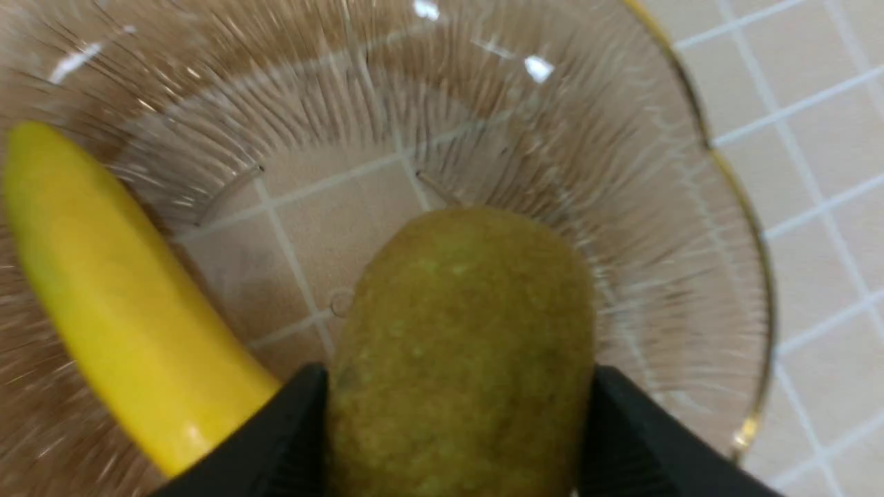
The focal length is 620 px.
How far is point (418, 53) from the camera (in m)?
0.203
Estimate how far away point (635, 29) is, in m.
0.186
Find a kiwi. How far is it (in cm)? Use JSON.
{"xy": [461, 368], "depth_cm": 9.1}
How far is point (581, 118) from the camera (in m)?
0.203
